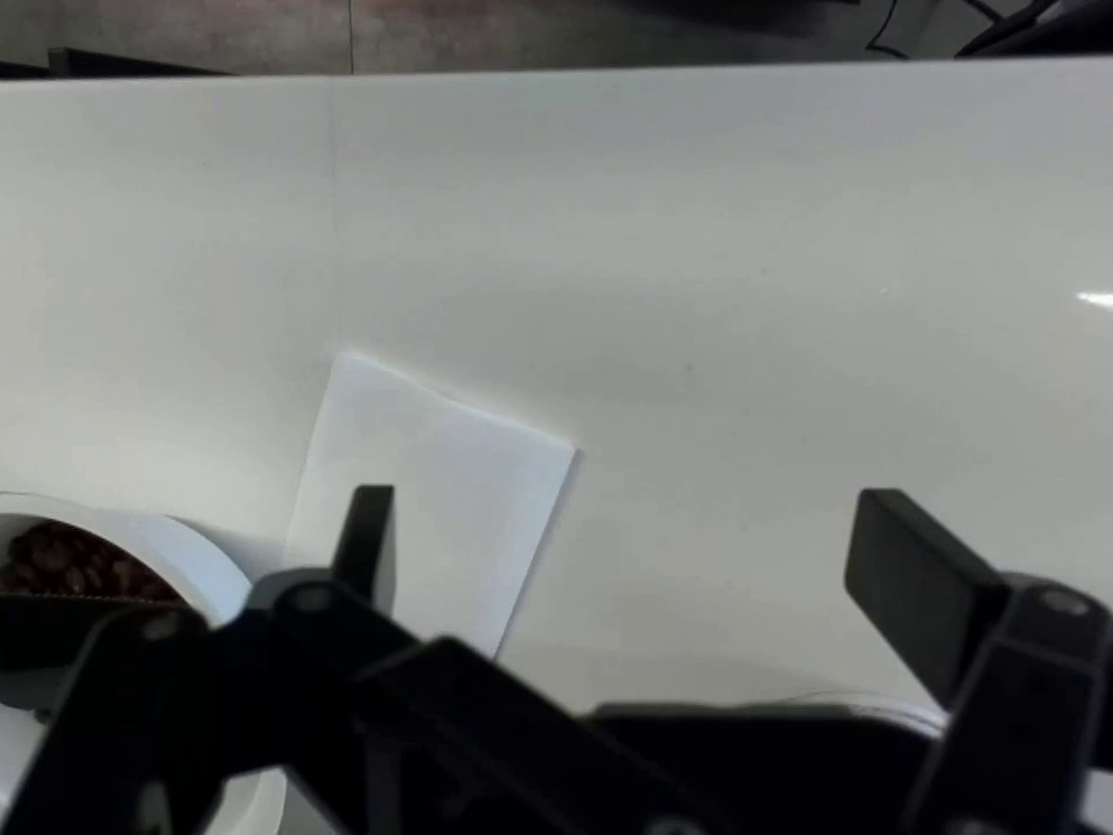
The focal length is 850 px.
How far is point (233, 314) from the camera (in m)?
0.28
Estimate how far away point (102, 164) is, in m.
0.27
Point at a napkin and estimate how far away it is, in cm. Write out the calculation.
Position in the image: (471, 465)
Endpoints: (307, 460), (534, 556)
Size in pixels = √((534 - 307)² + (556 - 460)²) = 246 px
Actual size ≈ 8.2 cm
Distance = focal length · actual size / size in pixels = 850 · 8.2 / 246 = 28.3 cm
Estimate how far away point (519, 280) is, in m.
0.25
